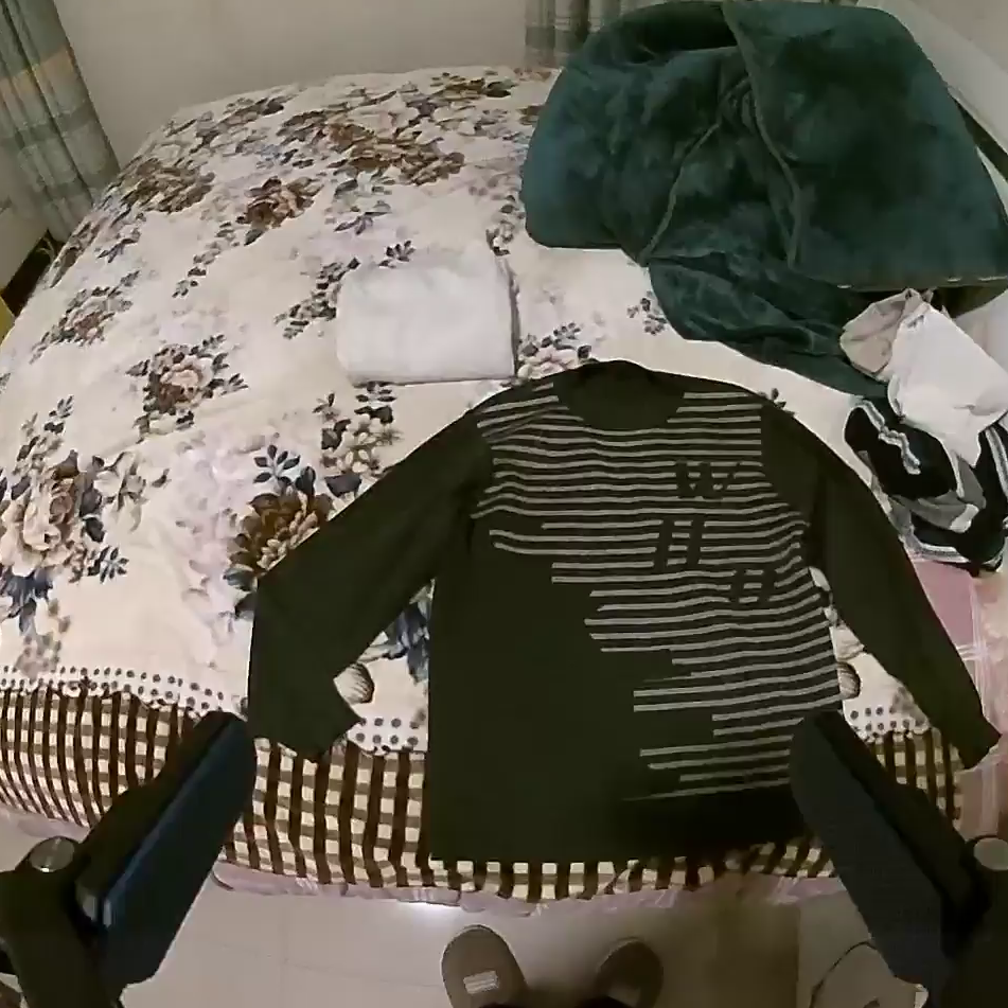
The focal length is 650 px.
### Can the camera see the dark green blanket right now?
Yep.

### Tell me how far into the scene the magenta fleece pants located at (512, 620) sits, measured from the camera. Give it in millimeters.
No magenta fleece pants in view, so I can't say.

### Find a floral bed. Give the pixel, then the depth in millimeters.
(145, 400), 703 mm

